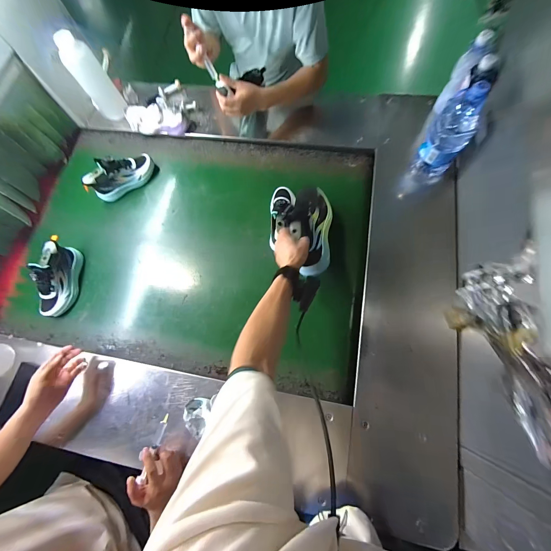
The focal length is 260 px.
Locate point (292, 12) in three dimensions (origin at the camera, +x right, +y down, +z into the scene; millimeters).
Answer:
(47, -746, 741)

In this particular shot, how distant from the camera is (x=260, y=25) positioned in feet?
2.686

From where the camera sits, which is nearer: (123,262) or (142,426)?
(142,426)

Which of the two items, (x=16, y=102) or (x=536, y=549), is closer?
(x=536, y=549)

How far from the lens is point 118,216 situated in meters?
0.913

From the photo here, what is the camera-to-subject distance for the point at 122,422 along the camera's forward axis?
27.00 inches

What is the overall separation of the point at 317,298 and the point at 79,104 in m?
1.114

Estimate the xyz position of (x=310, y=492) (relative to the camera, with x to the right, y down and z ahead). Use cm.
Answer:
(8.8, 54.3, 65.6)

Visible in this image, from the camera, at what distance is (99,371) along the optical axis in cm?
74.6

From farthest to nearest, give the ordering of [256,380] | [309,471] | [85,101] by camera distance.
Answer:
[85,101] → [309,471] → [256,380]

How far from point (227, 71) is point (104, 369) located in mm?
1274

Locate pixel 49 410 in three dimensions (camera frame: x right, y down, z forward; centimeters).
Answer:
(-55.8, 33.3, 64.5)

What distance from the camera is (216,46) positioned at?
973mm

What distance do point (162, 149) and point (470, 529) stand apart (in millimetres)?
1330

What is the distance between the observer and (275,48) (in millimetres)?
849

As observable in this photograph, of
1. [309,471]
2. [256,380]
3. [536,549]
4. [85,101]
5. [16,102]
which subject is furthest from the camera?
[85,101]

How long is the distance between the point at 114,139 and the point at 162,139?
0.613 feet

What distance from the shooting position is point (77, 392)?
0.705 metres

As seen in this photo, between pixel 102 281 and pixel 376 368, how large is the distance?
859 mm

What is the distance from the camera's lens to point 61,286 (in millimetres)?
786

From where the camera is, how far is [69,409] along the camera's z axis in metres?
0.690

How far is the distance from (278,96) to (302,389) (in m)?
0.897

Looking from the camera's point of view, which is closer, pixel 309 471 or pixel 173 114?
pixel 309 471
